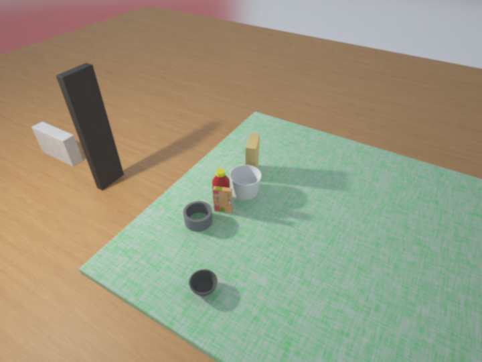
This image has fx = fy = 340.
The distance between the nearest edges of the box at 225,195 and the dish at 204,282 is 25.7 centimeters.
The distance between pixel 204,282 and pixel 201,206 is 27.6 centimeters.
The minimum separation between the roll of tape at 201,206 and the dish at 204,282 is 16.8 centimeters.
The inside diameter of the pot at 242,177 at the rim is 10.8 centimeters.
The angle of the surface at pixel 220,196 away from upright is 0°.
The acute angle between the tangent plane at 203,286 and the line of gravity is 90°.
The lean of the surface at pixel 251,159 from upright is 0°.
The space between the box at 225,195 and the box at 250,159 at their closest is 16.6 centimeters.
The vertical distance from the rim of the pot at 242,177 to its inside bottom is 7.2 centimeters.
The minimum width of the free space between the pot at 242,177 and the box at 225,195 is 4.9 centimeters.
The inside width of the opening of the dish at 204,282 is 7.0 centimeters.
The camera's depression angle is 41°.
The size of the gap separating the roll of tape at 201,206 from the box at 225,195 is 2.0 centimeters.
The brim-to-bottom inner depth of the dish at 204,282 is 3.2 centimeters.
